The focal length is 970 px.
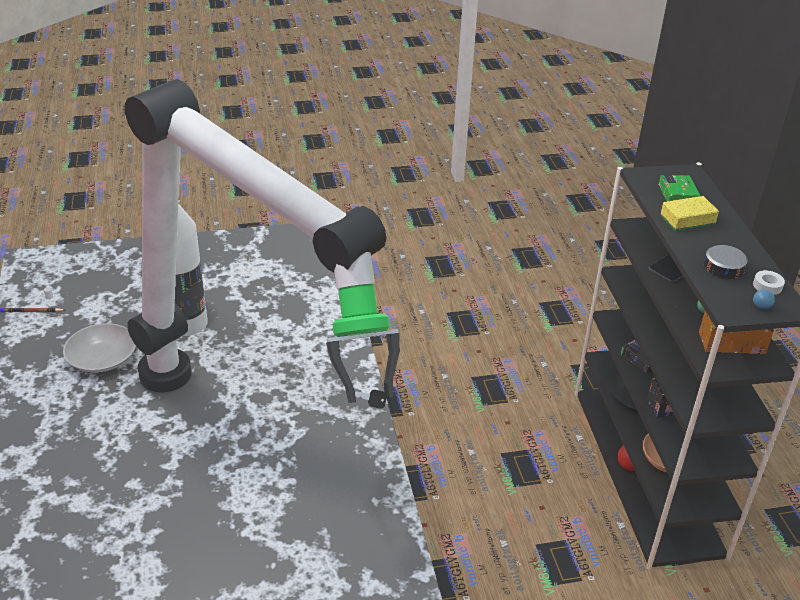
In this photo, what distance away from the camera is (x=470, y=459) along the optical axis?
2.664 metres

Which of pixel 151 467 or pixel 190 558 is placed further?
pixel 151 467

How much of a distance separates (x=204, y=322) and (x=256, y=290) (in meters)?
0.156

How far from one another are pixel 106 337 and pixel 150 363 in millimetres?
171

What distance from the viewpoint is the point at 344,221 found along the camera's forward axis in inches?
55.45

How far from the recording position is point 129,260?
2155 millimetres

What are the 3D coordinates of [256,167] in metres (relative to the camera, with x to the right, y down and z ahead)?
(-0.209, -0.193, 1.412)

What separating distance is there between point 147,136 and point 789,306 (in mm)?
1316

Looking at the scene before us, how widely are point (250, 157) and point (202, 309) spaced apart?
60.8 cm

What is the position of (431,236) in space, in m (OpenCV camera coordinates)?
(0.114, -0.230, 3.513)

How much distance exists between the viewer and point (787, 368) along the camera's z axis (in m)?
2.058

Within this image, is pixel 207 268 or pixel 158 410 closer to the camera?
pixel 158 410

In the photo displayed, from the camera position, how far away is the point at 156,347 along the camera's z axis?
5.759 feet

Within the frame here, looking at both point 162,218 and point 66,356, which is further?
point 66,356

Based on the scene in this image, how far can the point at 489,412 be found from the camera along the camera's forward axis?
110.64 inches

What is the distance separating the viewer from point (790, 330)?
3144mm

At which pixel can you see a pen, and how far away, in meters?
[30, 309], 1.998 meters

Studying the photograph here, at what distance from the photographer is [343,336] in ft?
4.638
